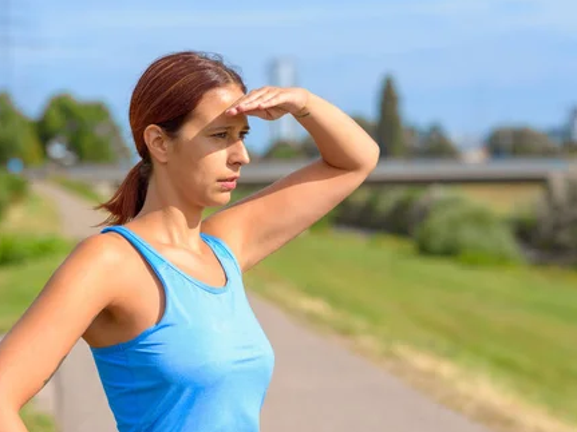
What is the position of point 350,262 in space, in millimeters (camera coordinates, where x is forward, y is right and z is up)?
(39928, 2158, -1642)

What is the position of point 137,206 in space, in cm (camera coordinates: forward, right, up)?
(276, -37, 2)

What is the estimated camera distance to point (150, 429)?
244cm

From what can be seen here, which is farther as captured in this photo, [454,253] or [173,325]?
[454,253]

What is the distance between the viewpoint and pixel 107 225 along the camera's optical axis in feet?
9.31

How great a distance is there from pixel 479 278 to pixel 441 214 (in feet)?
45.3

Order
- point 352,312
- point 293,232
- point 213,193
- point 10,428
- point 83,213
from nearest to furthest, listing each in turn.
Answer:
1. point 10,428
2. point 213,193
3. point 293,232
4. point 352,312
5. point 83,213

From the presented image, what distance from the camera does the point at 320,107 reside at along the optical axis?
2958 mm

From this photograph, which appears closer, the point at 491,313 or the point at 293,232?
the point at 293,232

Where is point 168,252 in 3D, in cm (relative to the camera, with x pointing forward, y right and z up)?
(255, -27, -8)

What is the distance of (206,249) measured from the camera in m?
2.73

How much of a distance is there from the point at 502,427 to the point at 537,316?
780 inches

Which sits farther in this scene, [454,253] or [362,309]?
[454,253]

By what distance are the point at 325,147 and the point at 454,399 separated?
6596 millimetres

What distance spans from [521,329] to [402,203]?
159 ft

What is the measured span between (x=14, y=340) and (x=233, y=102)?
29.2 inches

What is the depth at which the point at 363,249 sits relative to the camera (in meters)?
49.5

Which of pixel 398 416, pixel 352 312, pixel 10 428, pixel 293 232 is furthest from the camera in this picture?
pixel 352 312

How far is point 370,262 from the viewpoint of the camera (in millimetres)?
41875

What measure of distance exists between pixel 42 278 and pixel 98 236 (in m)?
17.4

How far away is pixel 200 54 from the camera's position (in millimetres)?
2617

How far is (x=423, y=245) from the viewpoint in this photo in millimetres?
51917

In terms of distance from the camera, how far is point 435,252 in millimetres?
50483
